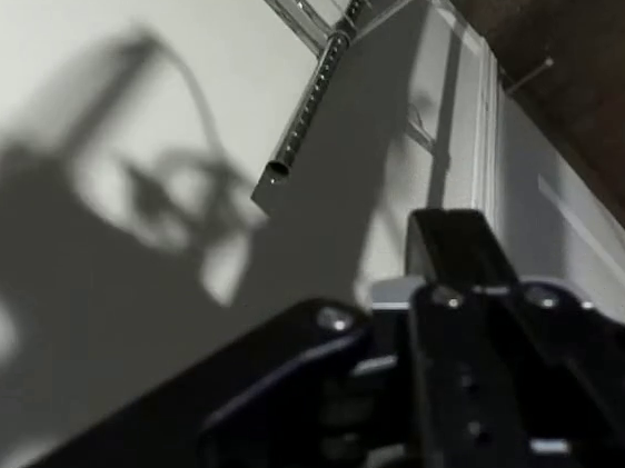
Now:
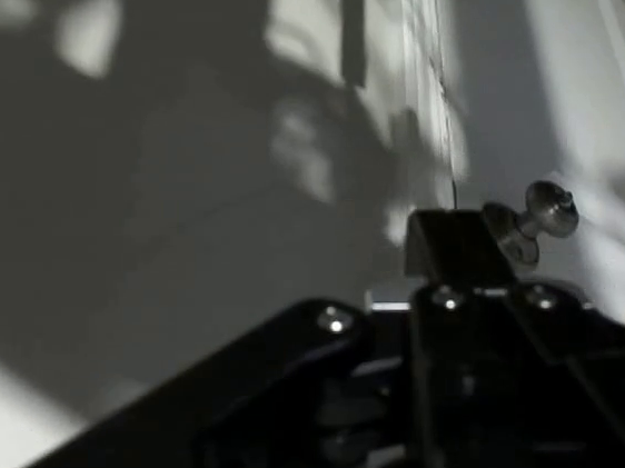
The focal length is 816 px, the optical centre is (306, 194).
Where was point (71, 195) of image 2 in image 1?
hidden
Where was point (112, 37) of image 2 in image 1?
[241, 272]
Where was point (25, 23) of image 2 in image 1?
[180, 251]
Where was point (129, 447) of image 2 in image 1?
on the gripper
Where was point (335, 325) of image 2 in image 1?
on the gripper
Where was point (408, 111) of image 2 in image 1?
hidden
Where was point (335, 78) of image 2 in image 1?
hidden
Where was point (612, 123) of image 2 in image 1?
out of view
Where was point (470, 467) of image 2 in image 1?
on the gripper
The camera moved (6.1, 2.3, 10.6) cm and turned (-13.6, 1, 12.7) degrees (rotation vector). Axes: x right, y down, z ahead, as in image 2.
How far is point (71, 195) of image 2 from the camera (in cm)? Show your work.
In image 1: hidden, so can't triangulate
Depth by eye ≈ 43.3 cm
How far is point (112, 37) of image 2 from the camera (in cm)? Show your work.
In image 1: (241, 272)
Lens distortion: small
Without the rotation = (241, 272) rotated by (13.6, -1, -12.7) degrees = (224, 93)
Shift in x = 224 - 112 = 112 px
Pixels from centre = 224 - 306 = -82 px
Depth = (focal length · move right - pixels from centre · move ahead) / shift = (816 · 6.1 - (-82) · 10.6) / 112 = (4977.6 - (-869.2)) / 112 = 5846.8 / 112 = 52.2 cm
